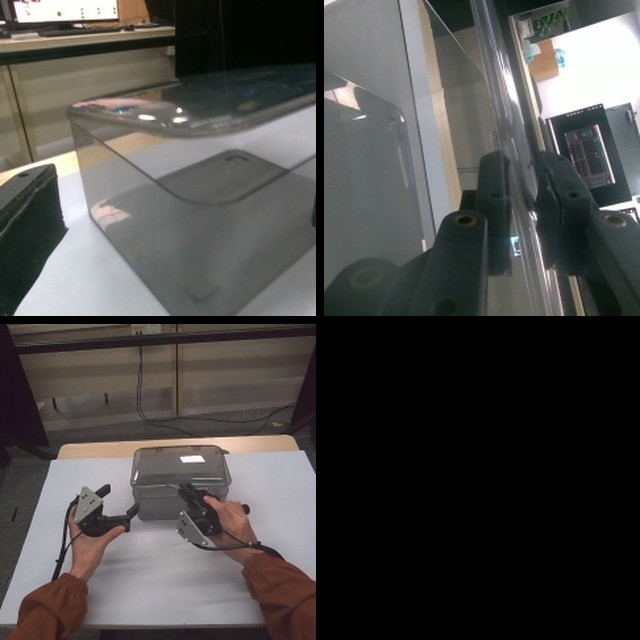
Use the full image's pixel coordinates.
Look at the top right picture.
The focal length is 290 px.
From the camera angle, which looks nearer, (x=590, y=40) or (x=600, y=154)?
(x=600, y=154)

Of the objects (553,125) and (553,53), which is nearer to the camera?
(553,125)

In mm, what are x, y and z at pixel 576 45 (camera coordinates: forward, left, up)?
(4013, -1349, 1611)

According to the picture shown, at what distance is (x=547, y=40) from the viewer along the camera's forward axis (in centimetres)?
408.9

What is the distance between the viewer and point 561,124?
1765 millimetres

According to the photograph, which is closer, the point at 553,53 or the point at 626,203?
the point at 626,203

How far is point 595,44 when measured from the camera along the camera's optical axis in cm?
395.4

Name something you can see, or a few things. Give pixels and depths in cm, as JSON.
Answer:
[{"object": "box wall", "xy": [329, 165], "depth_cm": 20.4}]

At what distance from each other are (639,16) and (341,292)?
4.797m

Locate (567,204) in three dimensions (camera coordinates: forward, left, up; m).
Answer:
(0.072, -0.022, -0.012)

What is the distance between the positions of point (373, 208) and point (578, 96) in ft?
13.395

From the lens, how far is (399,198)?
0.271 metres

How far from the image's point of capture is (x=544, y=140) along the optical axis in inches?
66.69

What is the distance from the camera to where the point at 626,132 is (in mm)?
3722

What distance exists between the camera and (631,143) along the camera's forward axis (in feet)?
12.141

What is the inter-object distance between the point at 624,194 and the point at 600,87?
106.73 inches

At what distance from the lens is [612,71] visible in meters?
3.867

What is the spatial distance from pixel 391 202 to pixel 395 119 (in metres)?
0.089
